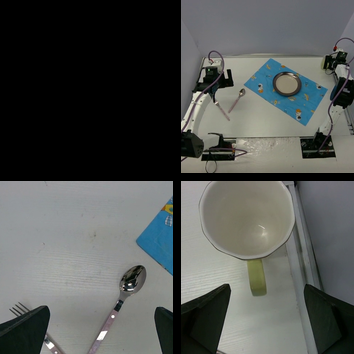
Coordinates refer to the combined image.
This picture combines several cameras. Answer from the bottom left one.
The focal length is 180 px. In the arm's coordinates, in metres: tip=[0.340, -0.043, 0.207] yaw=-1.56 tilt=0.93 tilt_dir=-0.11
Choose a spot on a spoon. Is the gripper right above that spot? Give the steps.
Spoon: pixel (115, 313)
Spot straight below the gripper: (90, 302)
Offset right in the picture ≈ 0.047 m
Offset up in the picture ≈ -0.021 m
Picture right, in the arm's axes = (cos(yaw), sin(yaw)) = (cos(-1.56), sin(-1.56)) = (0.011, -1.000)
Picture up, in the arm's axes = (-sin(yaw), cos(yaw)) = (1.000, 0.011)
Move = offset right · picture right + offset up · picture up = 0.047 · (0.011, -1.000) + (-0.021) · (1.000, 0.011) = (-0.020, -0.047) m
Target = tip + move = (0.340, -0.043) + (-0.020, -0.047) = (0.320, -0.090) m
Distance to move = √((-0.020)² + (-0.047)²) = 0.051 m
Lined up (within 0.02 m)? 0.051 ≥ 0.02, so no
